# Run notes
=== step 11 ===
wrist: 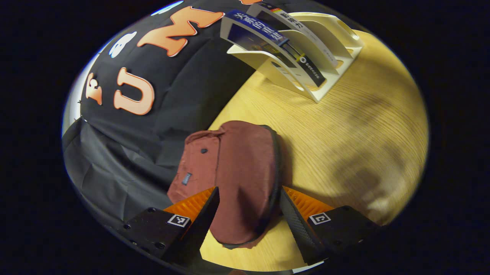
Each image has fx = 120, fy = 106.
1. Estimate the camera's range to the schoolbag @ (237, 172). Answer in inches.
Roughly 7.8 in
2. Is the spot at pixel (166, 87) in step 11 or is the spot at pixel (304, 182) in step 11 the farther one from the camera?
The spot at pixel (166, 87) in step 11
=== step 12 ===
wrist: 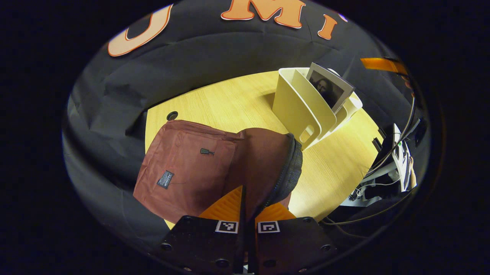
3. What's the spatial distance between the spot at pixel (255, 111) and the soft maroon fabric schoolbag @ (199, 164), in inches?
Roughly 12.3 in
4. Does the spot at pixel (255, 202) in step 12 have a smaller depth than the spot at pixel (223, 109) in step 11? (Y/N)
Y
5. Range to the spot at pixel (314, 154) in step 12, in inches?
Roughly 14.9 in
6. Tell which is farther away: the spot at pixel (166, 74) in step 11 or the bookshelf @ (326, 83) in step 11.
The spot at pixel (166, 74) in step 11
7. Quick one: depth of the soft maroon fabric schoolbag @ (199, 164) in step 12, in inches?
Roughly 11.2 in
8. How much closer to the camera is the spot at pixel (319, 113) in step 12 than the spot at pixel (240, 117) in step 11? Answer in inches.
3.8 in
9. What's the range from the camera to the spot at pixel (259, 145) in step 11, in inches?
Roughly 7.6 in
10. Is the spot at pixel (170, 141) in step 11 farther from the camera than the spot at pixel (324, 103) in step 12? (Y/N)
Y
